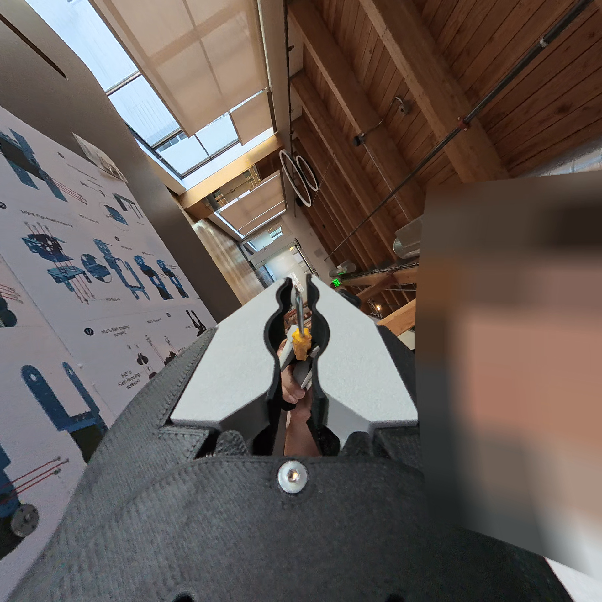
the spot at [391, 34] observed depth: 2.21 m
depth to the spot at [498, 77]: 1.94 m
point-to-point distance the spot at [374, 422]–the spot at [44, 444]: 0.12 m
